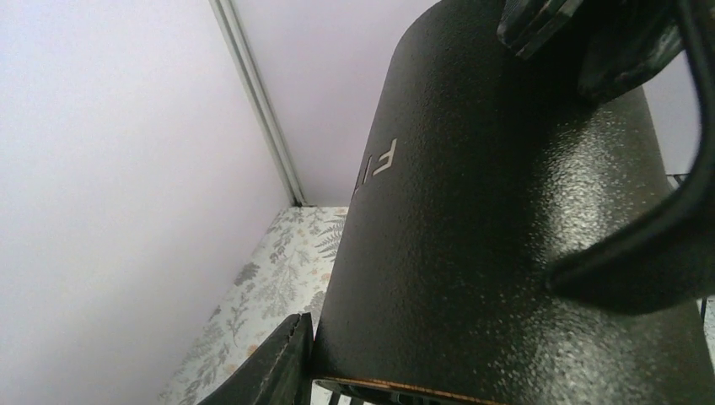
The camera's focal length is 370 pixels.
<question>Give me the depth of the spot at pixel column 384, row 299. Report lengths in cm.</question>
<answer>Roughly 7.2 cm from the viewpoint.</answer>
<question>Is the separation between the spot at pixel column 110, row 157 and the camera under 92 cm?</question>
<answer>Yes</answer>
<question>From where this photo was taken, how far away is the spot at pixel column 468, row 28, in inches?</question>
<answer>Roughly 3.8 in.</answer>
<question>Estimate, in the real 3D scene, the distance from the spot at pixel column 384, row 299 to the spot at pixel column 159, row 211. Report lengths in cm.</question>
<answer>roughly 53.8 cm</answer>
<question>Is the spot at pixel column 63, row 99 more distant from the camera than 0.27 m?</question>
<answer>Yes</answer>
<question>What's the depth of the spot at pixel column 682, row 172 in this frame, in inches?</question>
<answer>Depth: 24.8 in.</answer>
